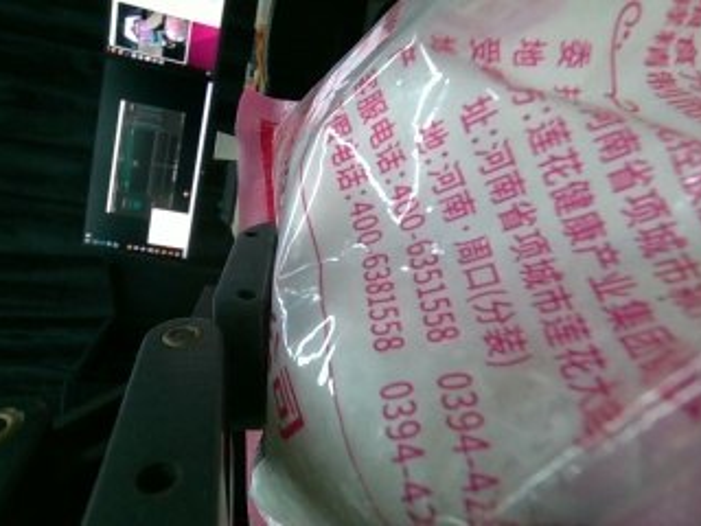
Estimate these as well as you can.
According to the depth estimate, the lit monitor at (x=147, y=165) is 1.59 m from the camera.
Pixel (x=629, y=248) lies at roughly 0.07 m from the camera.
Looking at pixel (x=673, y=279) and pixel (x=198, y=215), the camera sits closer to pixel (x=673, y=279).
